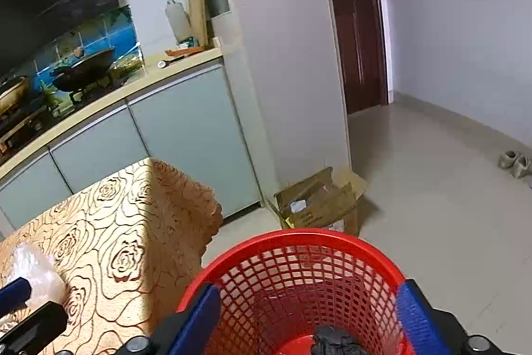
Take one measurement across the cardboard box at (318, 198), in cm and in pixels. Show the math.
Actual span: about 29.8 cm
Endpoints: (276, 194), (357, 202)
Span in the image = sqrt((357 - 276)^2 + (202 - 194)^2) = 81 px
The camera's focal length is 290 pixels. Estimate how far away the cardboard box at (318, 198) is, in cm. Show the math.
Distance = focal length * actual span / span in the image = 290 * 29.8 / 81 = 106.7 cm
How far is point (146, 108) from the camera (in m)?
0.889
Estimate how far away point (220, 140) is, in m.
1.119
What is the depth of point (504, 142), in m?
1.499
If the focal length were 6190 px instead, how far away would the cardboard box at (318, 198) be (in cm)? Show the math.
Distance = focal length * actual span / span in the image = 6190 * 29.8 / 81 = 2277.3 cm
